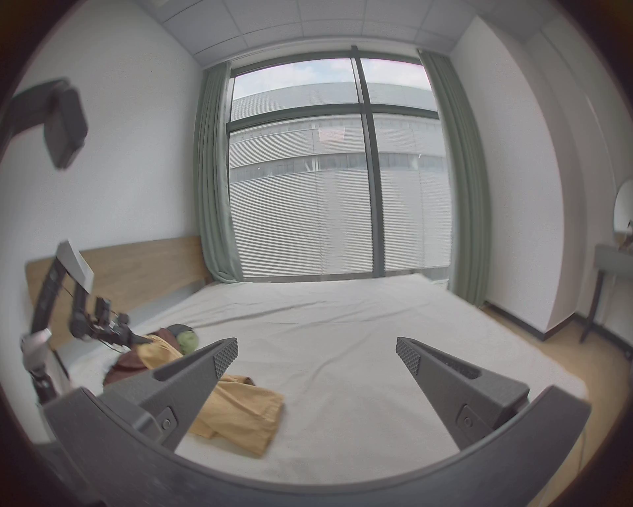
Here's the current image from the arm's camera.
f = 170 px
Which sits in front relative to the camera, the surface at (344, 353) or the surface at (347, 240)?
The nearer one is the surface at (344, 353).
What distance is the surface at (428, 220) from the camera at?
Depth: 4.4 ft.
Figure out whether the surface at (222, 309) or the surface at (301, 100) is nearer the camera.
The surface at (222, 309), I think.
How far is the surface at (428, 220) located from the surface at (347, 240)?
About 2.5 ft.
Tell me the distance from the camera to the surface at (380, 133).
Depth: 4.3 ft.
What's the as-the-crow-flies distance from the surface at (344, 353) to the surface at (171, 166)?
~6.0 ft
